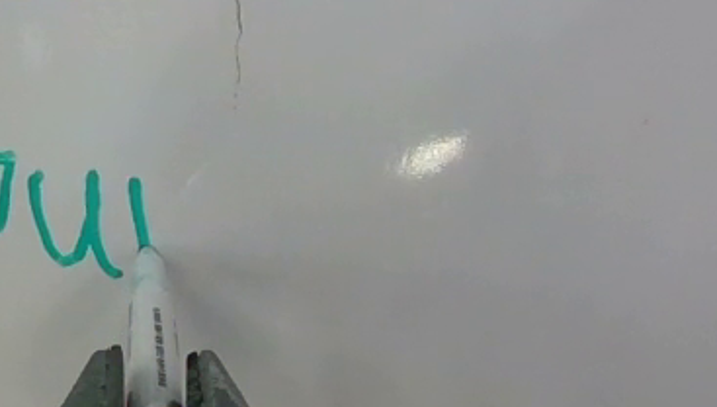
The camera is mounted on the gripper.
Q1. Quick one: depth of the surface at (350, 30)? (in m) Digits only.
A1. 0.195

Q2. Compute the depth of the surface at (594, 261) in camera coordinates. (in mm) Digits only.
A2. 218

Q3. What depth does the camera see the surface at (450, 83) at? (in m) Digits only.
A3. 0.201

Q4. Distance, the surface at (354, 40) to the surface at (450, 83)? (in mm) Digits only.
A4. 24

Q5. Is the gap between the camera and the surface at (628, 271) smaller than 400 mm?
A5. yes

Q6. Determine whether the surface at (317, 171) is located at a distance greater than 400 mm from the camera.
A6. no

